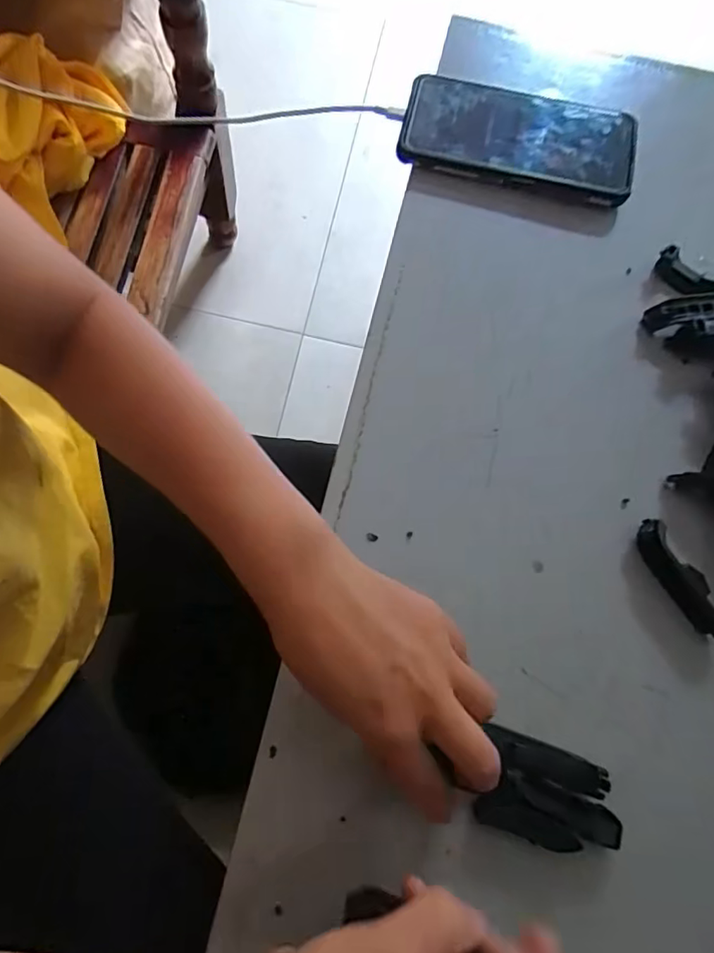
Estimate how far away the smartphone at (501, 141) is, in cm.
39.3
